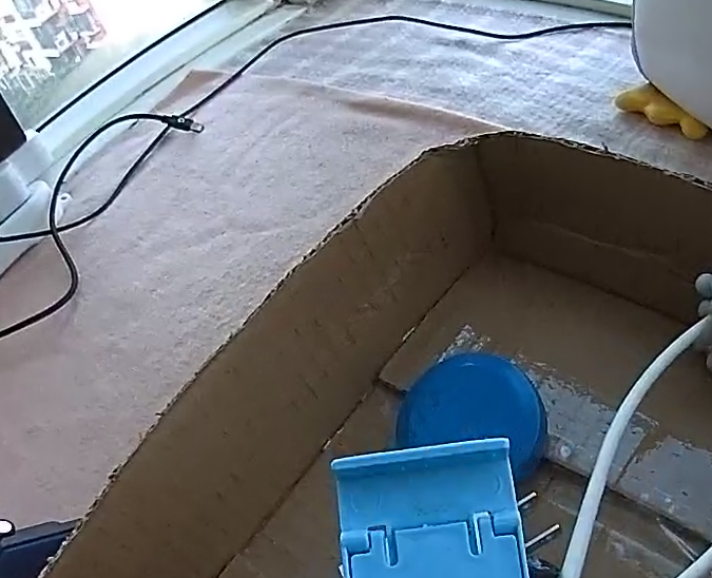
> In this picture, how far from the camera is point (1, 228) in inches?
15.9 in
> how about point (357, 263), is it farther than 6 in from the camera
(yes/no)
Yes
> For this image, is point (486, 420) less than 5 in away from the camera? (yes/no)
No
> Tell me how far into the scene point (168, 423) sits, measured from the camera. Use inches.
7.3 in
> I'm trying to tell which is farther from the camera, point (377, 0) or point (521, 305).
Point (377, 0)
